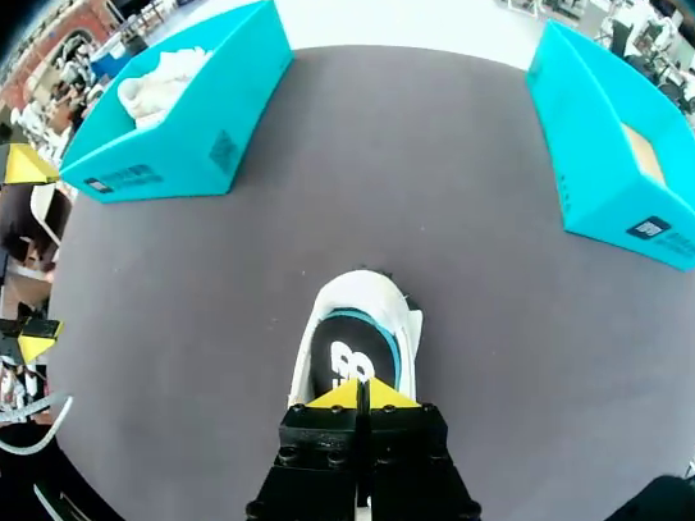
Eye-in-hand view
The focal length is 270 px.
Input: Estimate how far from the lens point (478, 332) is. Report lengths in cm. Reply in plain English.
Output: From the viewpoint of this photo, point (478, 332) is 22.9 centimetres away.
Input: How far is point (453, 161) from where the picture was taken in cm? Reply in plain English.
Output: Along the camera's viewing axis, point (453, 161) is 28.0 centimetres out.
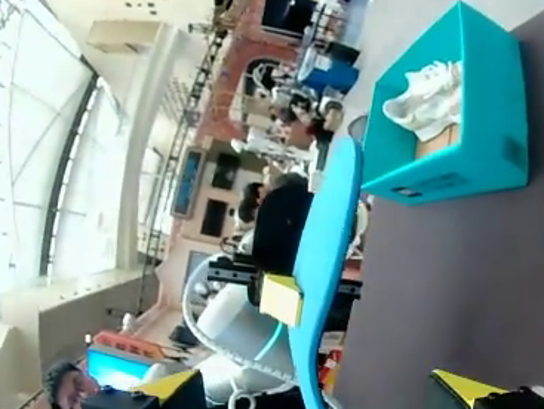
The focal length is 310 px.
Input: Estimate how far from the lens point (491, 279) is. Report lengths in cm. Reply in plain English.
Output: From the viewpoint of this photo, point (491, 279) is 37.2 centimetres away.
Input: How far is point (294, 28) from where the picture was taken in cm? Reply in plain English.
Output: Along the camera's viewing axis, point (294, 28) is 648.7 centimetres out.
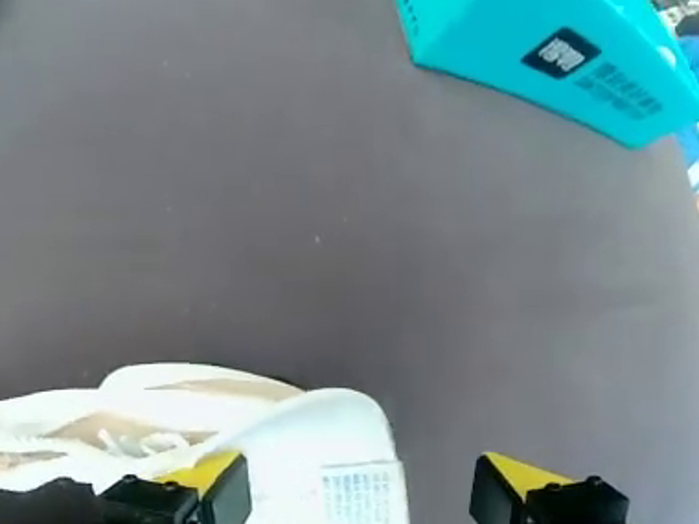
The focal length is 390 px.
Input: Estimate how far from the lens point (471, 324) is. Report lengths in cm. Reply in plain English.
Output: From the viewpoint of this photo, point (471, 324) is 23.6 centimetres away.
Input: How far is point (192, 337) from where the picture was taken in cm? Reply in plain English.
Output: Along the camera's viewing axis, point (192, 337) is 17.6 centimetres out.
